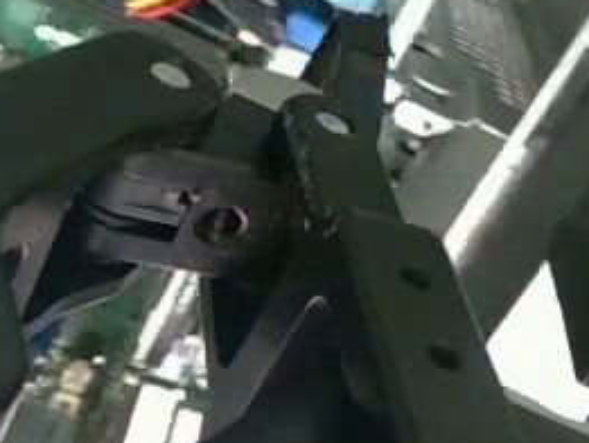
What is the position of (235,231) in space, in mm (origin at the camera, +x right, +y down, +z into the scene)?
(-7, 1, 108)

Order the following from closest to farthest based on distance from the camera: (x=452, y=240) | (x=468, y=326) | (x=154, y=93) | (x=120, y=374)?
(x=468, y=326) → (x=154, y=93) → (x=452, y=240) → (x=120, y=374)

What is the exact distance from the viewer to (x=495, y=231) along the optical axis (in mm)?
240

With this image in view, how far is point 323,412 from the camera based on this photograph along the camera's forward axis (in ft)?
0.252

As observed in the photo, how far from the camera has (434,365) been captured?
76 millimetres

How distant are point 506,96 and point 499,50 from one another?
4.0 centimetres

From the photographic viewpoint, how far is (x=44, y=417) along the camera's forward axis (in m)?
0.450

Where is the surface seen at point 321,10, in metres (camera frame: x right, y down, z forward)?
(0.007, -0.054, 0.230)

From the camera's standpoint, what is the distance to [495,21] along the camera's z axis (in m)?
0.331

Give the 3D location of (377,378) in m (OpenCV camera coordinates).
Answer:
(0.007, 0.013, 0.074)

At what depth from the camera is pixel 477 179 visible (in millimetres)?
248

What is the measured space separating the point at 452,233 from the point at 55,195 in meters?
0.175

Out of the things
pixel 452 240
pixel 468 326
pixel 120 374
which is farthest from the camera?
pixel 120 374

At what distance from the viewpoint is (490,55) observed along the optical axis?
29.2 cm

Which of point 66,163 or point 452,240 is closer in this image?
point 66,163

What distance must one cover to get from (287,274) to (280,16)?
0.152 m

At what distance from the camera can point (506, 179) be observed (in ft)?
0.778

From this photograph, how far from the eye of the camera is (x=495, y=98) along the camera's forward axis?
261mm

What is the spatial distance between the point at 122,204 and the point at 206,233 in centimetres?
1.1

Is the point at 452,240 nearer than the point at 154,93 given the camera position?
No

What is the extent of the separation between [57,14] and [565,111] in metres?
0.239

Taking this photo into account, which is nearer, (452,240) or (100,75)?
(100,75)
